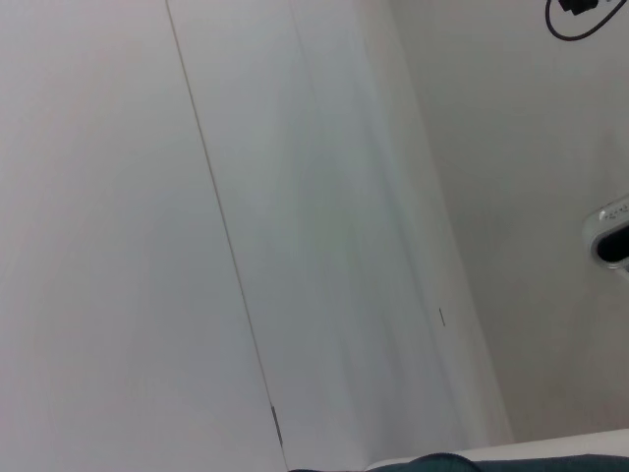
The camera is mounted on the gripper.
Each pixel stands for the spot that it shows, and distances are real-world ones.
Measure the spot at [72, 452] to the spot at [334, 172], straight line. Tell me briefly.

Around 26.4 inches.

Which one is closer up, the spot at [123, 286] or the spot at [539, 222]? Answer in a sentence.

The spot at [123, 286] is the nearer one.

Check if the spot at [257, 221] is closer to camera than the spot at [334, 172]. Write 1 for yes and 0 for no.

1

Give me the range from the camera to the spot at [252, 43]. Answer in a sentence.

The spot at [252, 43] sits about 34.3 inches away.

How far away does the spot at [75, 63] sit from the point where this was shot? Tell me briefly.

About 21.7 inches.

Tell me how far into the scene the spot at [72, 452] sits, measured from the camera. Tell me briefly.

Estimated at 17.5 inches.

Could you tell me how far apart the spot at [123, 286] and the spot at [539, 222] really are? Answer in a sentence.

They're about 52.4 inches apart.

